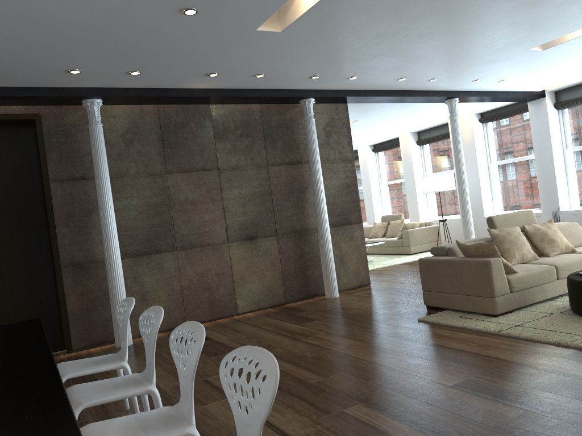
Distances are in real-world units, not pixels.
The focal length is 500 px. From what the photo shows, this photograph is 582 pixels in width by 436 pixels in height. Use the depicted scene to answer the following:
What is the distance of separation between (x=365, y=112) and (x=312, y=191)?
266 centimetres

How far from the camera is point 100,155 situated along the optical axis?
19.2ft

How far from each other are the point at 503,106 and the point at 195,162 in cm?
733

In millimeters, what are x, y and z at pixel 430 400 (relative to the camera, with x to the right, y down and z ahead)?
(875, 1146, 3162)

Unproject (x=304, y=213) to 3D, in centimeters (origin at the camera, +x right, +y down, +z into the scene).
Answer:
(20, -6, 747)

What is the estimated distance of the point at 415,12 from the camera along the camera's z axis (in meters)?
4.70

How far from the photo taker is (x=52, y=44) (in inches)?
172

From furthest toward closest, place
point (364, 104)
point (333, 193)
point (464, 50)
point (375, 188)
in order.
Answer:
point (375, 188)
point (364, 104)
point (333, 193)
point (464, 50)

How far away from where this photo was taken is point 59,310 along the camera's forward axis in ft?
19.5

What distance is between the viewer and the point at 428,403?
311 centimetres

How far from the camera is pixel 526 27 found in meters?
5.59

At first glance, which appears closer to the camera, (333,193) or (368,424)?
(368,424)

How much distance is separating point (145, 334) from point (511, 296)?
3.69 meters

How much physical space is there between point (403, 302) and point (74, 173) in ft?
14.1

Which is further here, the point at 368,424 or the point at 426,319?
the point at 426,319

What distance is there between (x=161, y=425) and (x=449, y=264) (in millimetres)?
3890

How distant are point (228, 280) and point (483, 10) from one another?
441 cm

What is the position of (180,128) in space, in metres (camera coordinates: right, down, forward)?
(-1.46, -1.19, 6.63)

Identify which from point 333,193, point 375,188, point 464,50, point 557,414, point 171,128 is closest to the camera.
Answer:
point 557,414

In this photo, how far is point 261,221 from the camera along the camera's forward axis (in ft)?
23.4

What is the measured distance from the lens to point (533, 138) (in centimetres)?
1002

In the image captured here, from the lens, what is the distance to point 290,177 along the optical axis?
291 inches

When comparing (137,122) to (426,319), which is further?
(137,122)
